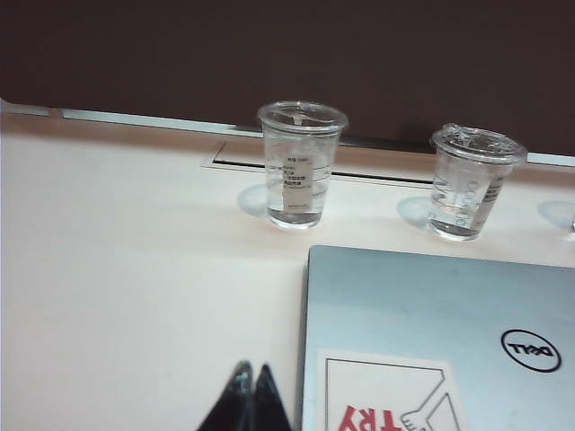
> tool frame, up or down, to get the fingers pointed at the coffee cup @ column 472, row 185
down
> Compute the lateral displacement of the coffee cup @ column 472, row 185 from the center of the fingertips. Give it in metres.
0.189 to the right
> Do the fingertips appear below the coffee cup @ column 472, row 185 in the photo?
yes
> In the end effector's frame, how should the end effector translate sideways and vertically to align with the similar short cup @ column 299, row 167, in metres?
0.011 to the right; 0.077 down
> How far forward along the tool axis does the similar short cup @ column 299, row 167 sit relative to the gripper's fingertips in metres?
0.321
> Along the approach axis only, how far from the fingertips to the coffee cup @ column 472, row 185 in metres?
0.323
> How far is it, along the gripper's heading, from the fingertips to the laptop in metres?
0.191
